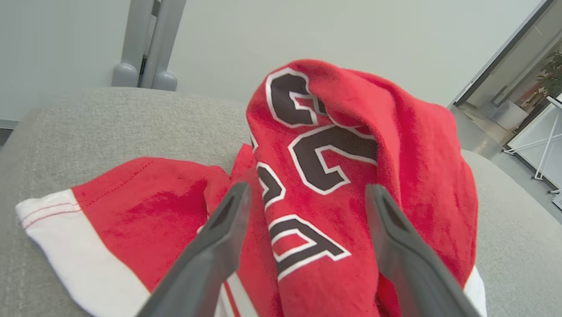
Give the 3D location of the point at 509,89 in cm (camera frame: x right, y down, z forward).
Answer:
(298.3, -91.1, 363.1)

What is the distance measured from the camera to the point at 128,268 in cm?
16.0

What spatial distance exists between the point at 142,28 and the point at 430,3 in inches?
26.97

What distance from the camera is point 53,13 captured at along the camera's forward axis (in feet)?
1.630

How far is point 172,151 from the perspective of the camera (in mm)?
257

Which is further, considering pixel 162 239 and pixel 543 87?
pixel 543 87

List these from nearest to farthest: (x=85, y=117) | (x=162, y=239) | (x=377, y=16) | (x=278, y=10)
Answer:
(x=162, y=239)
(x=85, y=117)
(x=278, y=10)
(x=377, y=16)

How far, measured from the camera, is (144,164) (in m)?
0.217

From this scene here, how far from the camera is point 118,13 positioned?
53.2 cm

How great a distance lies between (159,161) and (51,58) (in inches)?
18.79

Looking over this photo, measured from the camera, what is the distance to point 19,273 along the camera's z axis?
14.8 cm

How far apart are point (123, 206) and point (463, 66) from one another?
111.5cm

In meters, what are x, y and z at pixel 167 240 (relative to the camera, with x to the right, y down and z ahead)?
(-0.069, 0.050, 0.177)

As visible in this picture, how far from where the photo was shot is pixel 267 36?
655 mm

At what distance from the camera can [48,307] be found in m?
0.145

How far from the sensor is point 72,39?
0.530 metres

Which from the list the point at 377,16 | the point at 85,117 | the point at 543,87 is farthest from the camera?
the point at 543,87

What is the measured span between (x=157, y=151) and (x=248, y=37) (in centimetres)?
46.3

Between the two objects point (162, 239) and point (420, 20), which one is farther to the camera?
point (420, 20)

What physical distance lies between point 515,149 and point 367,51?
10.537 feet

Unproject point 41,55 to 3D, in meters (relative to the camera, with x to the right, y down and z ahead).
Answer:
(-0.414, -0.177, 0.528)

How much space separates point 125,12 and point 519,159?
12.278ft

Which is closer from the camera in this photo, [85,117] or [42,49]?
[85,117]
